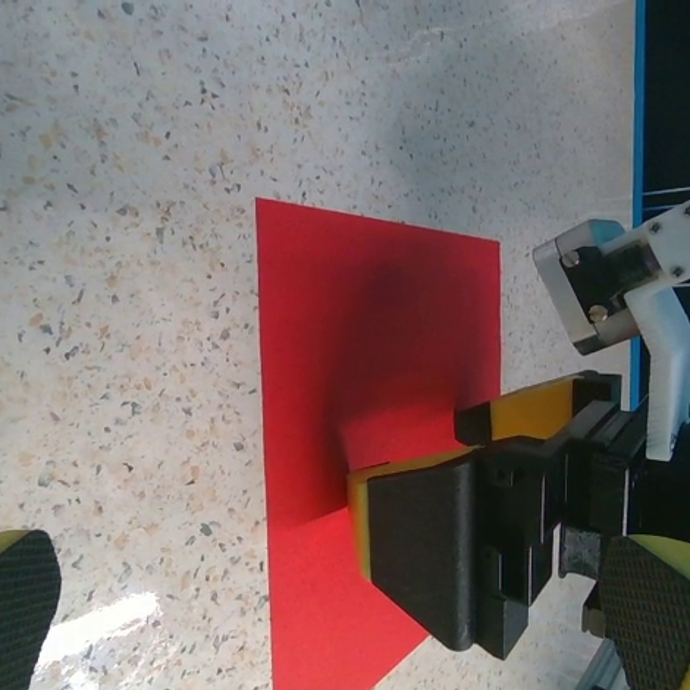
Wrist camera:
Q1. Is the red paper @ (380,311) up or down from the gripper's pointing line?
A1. down

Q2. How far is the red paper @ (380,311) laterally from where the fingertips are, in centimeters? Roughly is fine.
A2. 2 right

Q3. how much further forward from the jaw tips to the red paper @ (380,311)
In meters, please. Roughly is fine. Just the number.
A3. 0.15

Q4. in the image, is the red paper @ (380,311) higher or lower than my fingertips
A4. higher

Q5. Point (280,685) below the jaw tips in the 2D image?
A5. yes

